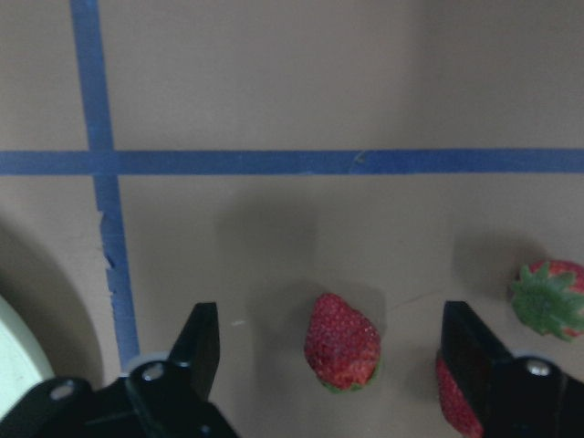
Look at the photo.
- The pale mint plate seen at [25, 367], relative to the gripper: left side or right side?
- Easy: left.
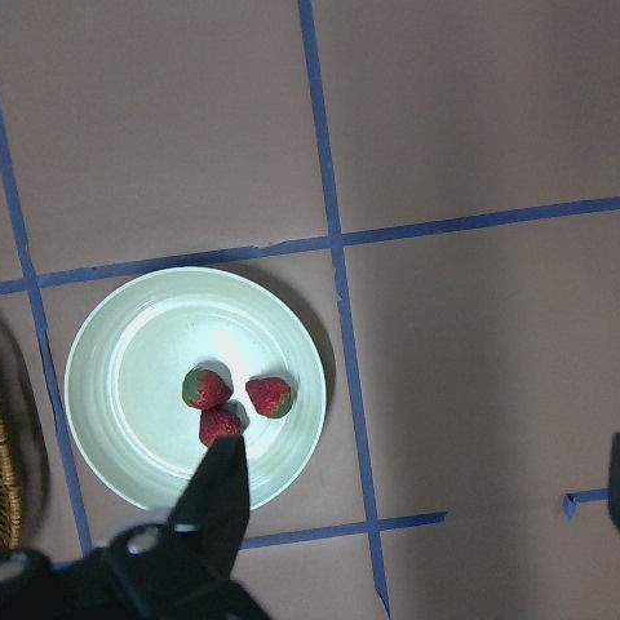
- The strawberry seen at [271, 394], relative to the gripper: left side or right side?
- Easy: left.
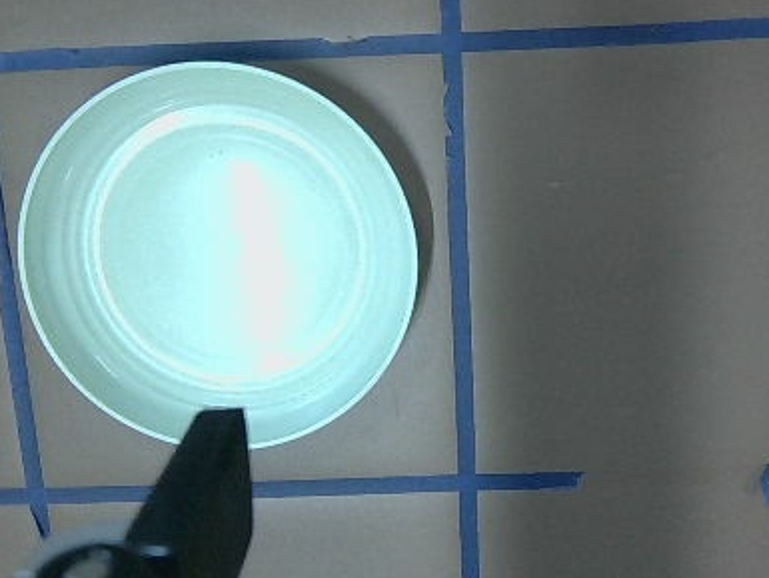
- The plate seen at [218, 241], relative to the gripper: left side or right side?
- Easy: left.
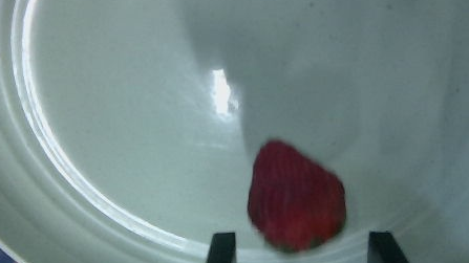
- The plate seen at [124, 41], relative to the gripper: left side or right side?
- Easy: left.
